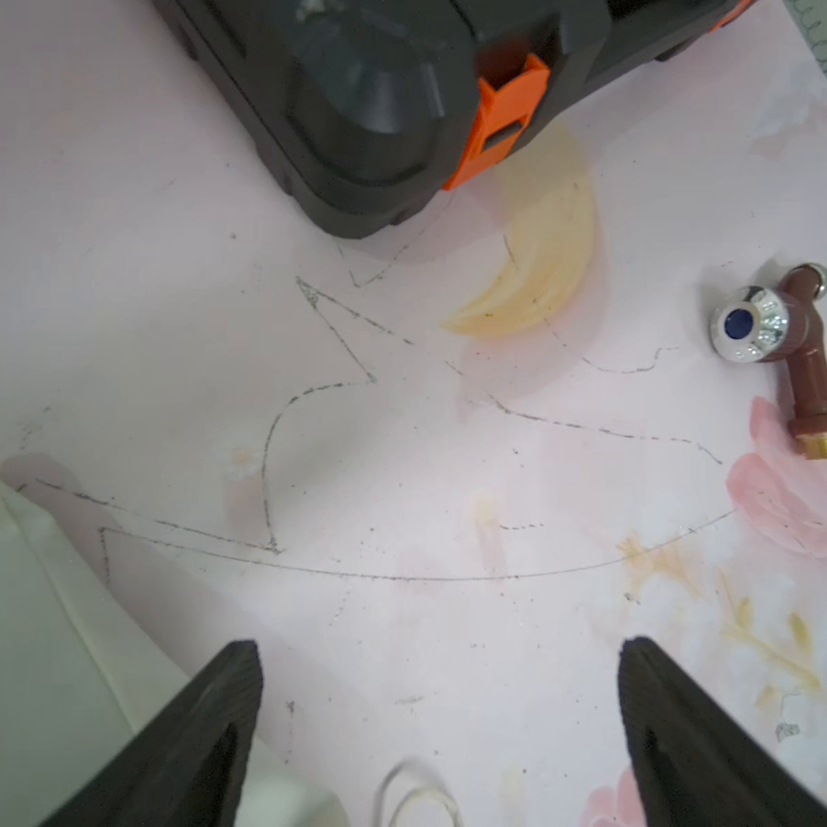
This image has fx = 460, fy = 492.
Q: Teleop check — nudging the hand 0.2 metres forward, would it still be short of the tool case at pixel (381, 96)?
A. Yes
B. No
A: B
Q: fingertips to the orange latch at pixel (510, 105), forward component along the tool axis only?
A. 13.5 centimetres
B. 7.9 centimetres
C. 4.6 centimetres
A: A
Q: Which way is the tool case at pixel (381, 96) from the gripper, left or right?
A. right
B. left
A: B
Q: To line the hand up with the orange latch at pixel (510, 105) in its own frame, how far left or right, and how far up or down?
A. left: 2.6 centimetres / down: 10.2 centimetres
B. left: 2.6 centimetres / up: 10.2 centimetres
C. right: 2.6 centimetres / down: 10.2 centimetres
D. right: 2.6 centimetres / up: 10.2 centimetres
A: D
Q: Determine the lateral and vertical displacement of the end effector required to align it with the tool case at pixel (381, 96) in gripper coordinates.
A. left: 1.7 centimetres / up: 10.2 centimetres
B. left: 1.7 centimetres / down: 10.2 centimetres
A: A
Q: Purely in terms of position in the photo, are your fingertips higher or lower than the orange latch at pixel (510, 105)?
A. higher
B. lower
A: B
